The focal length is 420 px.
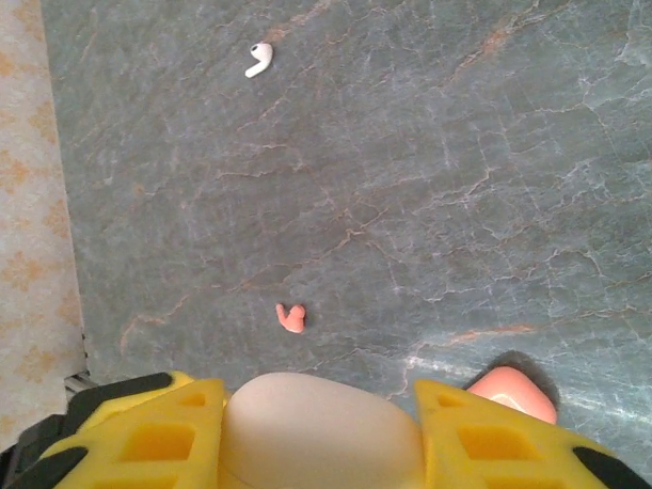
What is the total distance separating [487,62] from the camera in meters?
0.24

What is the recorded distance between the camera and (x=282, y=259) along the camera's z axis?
13.80 inches

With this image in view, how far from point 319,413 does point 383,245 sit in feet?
0.74

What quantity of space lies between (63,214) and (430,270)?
59.5 centimetres

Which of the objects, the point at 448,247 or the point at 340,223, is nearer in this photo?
the point at 448,247

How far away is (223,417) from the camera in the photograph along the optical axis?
0.244ft

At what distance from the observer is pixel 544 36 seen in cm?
21.9

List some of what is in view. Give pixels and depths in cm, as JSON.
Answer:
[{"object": "whitish earbud", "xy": [261, 58], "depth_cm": 32.2}, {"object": "coral-pink earbud", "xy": [290, 317], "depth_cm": 34.0}, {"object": "white charging case", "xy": [320, 428], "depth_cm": 7.1}]

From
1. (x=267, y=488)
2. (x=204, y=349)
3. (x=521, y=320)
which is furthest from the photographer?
(x=204, y=349)

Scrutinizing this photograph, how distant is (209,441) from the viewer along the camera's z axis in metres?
0.07

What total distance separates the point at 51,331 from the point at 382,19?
0.65 m

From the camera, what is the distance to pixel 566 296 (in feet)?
0.77

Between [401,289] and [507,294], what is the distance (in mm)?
70

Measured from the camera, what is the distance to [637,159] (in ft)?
0.67

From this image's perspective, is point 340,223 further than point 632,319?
Yes

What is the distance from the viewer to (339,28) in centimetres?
28.6

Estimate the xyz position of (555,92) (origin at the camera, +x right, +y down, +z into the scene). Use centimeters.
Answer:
(12.2, -8.1, 22.0)

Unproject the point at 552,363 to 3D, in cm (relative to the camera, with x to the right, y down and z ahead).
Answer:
(13.3, 7.0, 24.3)
